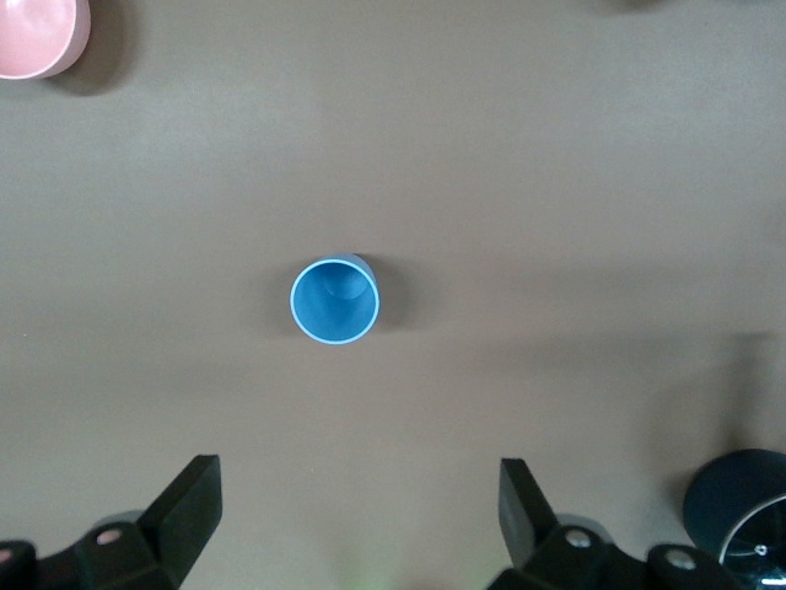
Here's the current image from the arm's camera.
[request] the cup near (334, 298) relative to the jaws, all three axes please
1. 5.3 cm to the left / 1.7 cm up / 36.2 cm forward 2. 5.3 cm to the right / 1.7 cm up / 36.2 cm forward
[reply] 1
